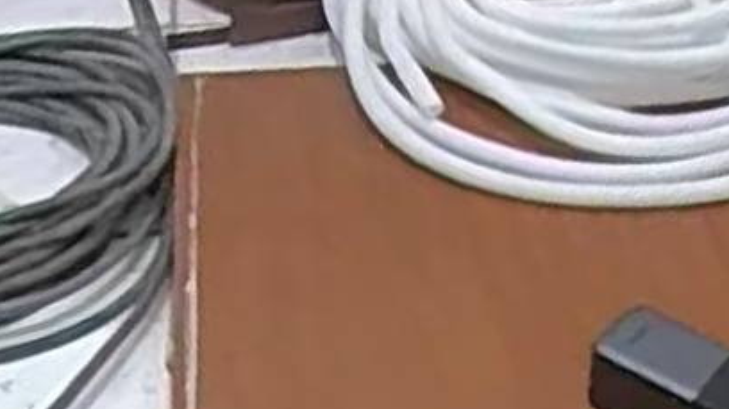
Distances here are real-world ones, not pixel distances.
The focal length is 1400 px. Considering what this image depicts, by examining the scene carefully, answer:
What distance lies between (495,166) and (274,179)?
0.179 metres

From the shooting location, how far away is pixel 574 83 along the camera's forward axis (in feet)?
3.761

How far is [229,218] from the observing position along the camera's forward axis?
1.088m

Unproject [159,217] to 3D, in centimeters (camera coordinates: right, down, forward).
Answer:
(-15.7, 0.9, 110.1)

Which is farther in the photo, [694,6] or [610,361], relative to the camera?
[694,6]

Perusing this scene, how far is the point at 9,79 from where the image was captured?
1274 millimetres

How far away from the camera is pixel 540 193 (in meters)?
1.075

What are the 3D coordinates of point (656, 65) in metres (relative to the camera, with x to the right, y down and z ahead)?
(0.240, -0.114, 1.130)

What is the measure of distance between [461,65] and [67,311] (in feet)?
1.258

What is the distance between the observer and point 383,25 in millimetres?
1187

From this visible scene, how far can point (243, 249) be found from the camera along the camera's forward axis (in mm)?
1059

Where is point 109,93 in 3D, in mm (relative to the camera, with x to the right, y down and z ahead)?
(-224, -99, 1260)

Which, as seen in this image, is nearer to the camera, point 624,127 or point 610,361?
point 610,361

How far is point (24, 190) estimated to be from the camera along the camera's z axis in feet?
3.756

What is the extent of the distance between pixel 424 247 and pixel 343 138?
0.167m

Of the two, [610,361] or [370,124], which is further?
[370,124]

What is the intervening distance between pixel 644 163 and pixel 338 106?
27.5 cm

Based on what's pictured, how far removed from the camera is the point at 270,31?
1.346m

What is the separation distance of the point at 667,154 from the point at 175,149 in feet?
1.277

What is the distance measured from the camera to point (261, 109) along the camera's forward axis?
1.203m

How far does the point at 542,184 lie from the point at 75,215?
35.6 cm
